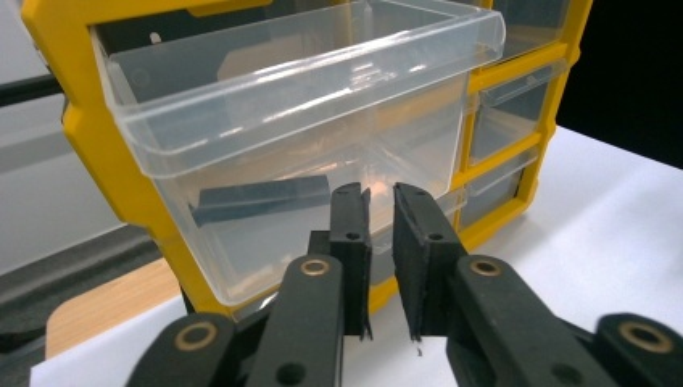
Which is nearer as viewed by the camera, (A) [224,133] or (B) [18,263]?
(A) [224,133]

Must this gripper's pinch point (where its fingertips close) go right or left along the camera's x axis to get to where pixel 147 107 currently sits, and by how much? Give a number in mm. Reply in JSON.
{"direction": "left", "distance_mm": 50}

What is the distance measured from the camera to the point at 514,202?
0.434 metres

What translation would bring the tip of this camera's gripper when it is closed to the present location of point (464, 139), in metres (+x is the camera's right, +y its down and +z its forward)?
(0.099, -0.055, 0.196)

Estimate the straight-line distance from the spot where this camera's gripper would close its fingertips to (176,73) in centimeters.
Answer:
9.6

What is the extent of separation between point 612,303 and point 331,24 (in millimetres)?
381

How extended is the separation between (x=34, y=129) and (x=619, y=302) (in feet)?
4.773

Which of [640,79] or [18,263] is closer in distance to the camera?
[640,79]

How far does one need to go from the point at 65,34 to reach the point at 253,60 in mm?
66

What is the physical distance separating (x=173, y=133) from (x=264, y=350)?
4.9 centimetres

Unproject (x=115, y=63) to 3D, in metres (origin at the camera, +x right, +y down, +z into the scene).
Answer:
(-0.082, -0.047, 0.125)

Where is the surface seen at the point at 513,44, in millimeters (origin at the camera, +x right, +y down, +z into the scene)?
(143, -125, 290)

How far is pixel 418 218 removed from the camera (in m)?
0.089

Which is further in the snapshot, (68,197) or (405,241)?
(68,197)

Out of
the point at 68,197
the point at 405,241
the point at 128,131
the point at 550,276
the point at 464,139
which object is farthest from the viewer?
the point at 68,197

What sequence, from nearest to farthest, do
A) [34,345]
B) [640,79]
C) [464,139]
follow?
[464,139] < [640,79] < [34,345]

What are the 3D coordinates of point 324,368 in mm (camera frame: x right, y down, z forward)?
(-2, 24, 48)

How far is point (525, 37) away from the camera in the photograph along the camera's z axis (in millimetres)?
296

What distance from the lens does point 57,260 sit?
128.6cm

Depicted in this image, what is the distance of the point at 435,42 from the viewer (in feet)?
0.337

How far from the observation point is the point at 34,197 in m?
1.156

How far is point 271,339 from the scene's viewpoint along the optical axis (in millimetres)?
53

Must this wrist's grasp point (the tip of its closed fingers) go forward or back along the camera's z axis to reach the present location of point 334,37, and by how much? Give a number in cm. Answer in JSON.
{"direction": "forward", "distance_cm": 5.2}

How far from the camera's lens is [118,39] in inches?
5.52

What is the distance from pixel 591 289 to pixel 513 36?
26.9cm

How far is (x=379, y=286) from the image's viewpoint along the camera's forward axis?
349 millimetres

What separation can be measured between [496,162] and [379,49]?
0.298m
